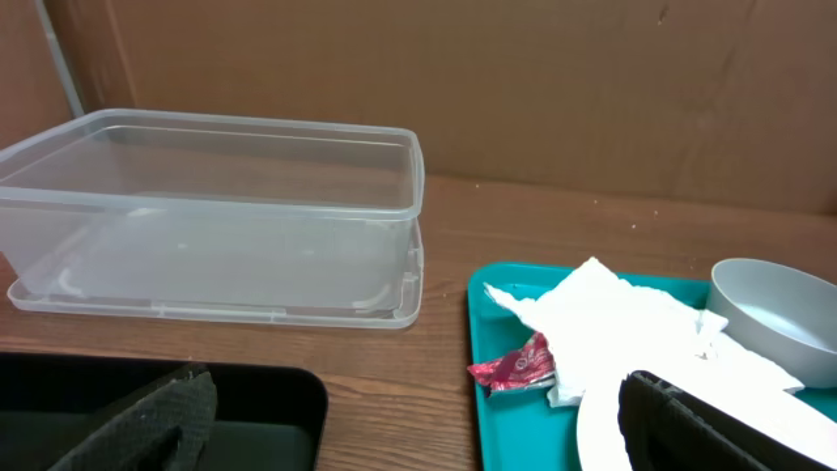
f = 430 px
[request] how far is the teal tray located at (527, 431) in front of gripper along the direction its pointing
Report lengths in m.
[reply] Something like 0.117 m.
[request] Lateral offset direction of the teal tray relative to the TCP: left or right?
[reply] Should be right.
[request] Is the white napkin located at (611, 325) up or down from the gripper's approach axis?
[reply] The gripper should go down.
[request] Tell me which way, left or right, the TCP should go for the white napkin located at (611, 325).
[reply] Confirmed: right.
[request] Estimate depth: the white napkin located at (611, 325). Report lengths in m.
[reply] About 0.333 m.
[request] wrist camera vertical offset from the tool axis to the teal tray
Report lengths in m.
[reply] 0.157 m down.
